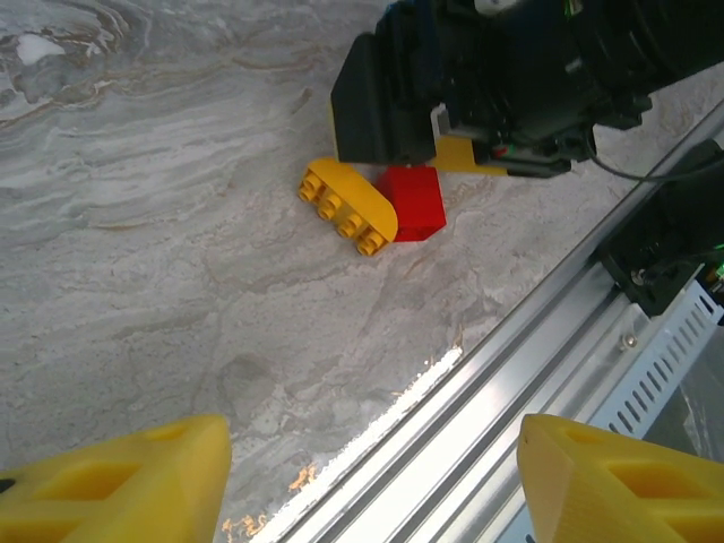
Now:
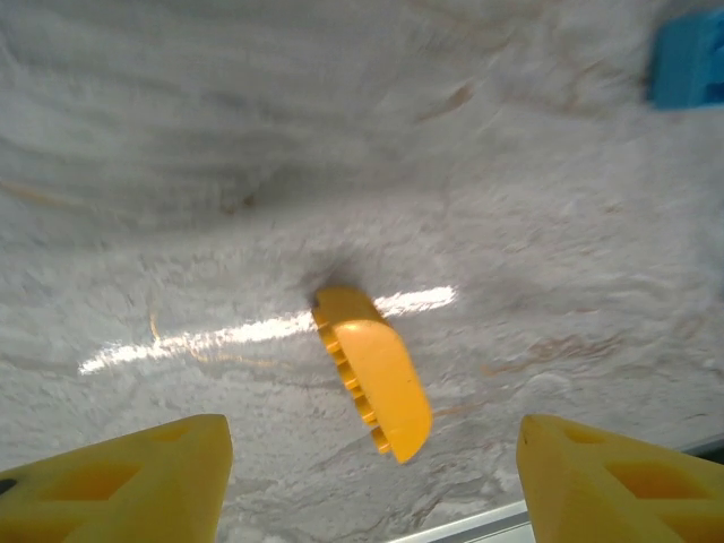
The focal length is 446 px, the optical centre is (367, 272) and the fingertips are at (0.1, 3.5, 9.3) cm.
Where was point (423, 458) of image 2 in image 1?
[428, 300]
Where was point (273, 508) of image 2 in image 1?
[351, 377]
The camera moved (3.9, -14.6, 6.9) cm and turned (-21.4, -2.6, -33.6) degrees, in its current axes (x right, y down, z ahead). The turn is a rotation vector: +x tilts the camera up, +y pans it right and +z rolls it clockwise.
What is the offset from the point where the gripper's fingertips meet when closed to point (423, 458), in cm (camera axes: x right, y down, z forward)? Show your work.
Match in image 1: (428, 300)
Lens distortion: small
With the camera's turn undone = (428, 300) rotated by (21.4, 2.6, 33.6) degrees = (472, 176)
Disparity in y = 176 - 458 = -282 px
Pixels from centre = 176 - 272 = -96 px
Depth = (focal length × move down - pixels from centre × move ahead) / disparity = (446 × (-14.6) - (-96) × 6.9) / (-282) = (-6511.6 - (-662.4)) / (-282) = -5849.2 / (-282) = 20.7 cm
Right of the camera = (x - centre x) × depth / focal length = (423 - 367) × 20.7 / 446 = 2.6 cm
Down from the camera = (y - centre y) × depth / focal length = (458 - 272) × 20.7 / 446 = 8.6 cm
From the fingertips = (right, down, depth) - fingertips = (2.6, 8.6, 20.7) - (0.1, 3.5, 9.3) = (2.5, 5.1, 11.4) cm
Between the fingers? no
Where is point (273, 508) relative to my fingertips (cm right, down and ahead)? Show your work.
Match in image 1: (351, 377)
Lens distortion: small
With the camera's turn undone = (351, 377) rotated by (21.4, 2.6, 33.6) degrees = (363, 197)
Disparity in y = 197 - 508 = -311 px
Pixels from centre = 197 - 272 = -75 px
Depth = (focal length × move down - pixels from centre × move ahead) / disparity = (446 × (-14.6) - (-75) × 6.9) / (-311) = (-6511.6 - (-517.5)) / (-311) = -5994.1 / (-311) = 19.3 cm
Right of the camera = (x - centre x) × depth / focal length = (273 - 367) × 19.3 / 446 = -4.1 cm
Down from the camera = (y - centre y) × depth / focal length = (508 - 272) × 19.3 / 446 = 10.2 cm
From the fingertips = (right, down, depth) - fingertips = (-4.1, 10.2, 19.3) - (0.1, 3.5, 9.3) = (-4.2, 6.7, 10.0) cm
Between the fingers? no
